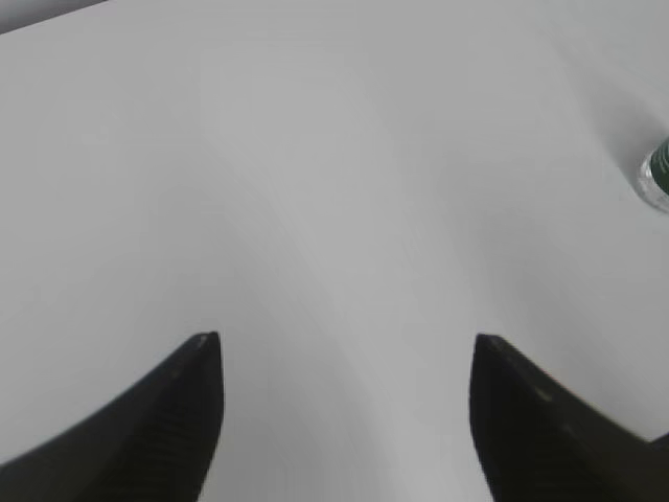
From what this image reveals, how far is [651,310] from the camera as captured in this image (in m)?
0.382

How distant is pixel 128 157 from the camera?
44.4cm

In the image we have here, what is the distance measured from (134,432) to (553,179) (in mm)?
410

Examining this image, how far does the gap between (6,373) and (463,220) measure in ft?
1.195

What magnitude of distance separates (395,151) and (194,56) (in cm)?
20.8

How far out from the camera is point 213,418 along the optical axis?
11.4cm

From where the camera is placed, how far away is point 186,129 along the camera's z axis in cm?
45.2

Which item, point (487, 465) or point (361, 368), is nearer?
point (487, 465)

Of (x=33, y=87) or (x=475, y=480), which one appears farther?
(x=33, y=87)

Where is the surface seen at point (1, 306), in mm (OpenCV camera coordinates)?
(-257, 56, 400)

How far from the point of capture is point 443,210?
0.416 m

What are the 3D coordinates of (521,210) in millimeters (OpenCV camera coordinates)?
(150, -19, 414)

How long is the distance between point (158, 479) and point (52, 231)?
0.393 metres

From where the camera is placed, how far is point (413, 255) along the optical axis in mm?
404

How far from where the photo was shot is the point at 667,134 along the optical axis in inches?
17.09

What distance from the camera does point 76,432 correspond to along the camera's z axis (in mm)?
78

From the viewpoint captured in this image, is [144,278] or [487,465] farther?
[144,278]

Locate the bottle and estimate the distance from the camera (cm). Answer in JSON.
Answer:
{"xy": [658, 178], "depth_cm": 39.8}
